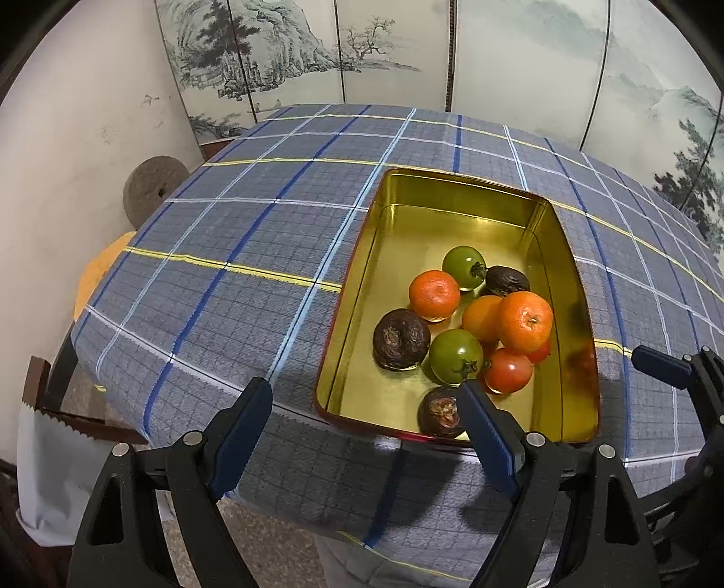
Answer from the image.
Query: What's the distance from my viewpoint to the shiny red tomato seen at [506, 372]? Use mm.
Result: Approximately 158 millimetres.
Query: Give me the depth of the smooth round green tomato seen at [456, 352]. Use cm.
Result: That's 16.2 centimetres.
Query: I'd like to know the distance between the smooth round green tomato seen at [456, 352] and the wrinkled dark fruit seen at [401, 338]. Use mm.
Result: 37 millimetres
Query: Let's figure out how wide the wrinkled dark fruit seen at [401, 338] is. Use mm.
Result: Looks like 38 millimetres.
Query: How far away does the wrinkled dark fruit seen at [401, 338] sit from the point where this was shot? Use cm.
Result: Roughly 17.7 centimetres from the viewpoint.
